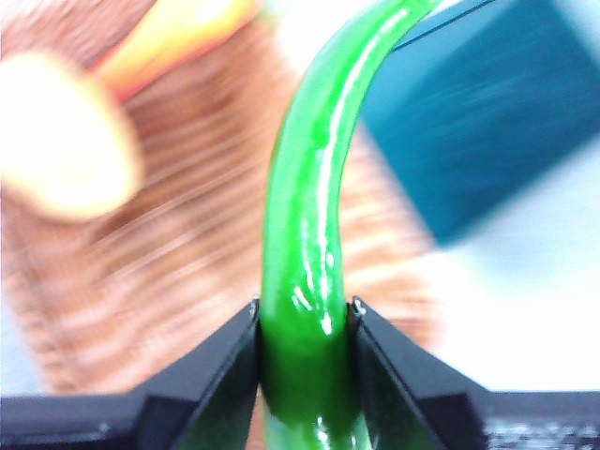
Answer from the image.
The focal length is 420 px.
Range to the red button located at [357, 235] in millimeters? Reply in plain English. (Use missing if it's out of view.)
missing

